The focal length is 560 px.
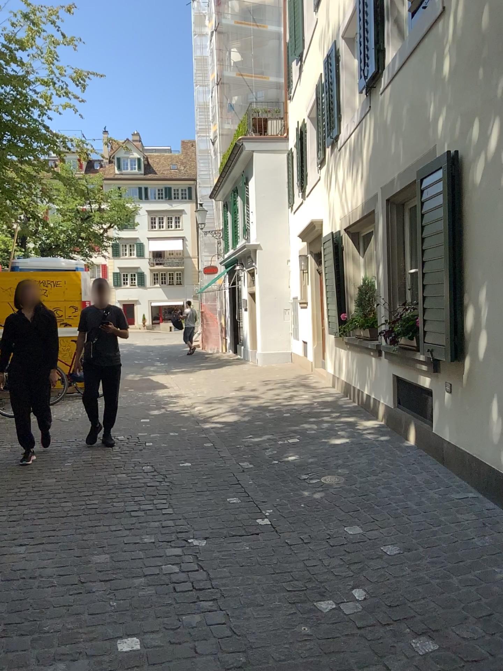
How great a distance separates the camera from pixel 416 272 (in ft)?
15.4

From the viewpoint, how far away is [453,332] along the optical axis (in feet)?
13.8

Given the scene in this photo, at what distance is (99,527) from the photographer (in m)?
3.53

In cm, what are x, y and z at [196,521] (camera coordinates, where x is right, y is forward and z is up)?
(-36, 363, -122)

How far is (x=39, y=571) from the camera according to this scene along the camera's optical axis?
9.54ft

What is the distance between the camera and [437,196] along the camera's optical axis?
422 cm

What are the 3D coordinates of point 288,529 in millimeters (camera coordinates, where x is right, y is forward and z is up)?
(221, 3467, -1216)

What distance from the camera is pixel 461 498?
376 cm

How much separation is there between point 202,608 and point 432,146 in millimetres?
3658

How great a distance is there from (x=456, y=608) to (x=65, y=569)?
1.94m

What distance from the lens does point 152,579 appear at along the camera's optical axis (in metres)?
2.81

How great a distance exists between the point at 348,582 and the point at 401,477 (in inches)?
65.5

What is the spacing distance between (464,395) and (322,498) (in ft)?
4.31

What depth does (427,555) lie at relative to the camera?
299 cm

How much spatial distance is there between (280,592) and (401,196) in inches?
141

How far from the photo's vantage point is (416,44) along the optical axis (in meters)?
4.76

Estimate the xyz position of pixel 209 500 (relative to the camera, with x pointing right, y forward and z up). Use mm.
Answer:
(-311, 4043, -1209)
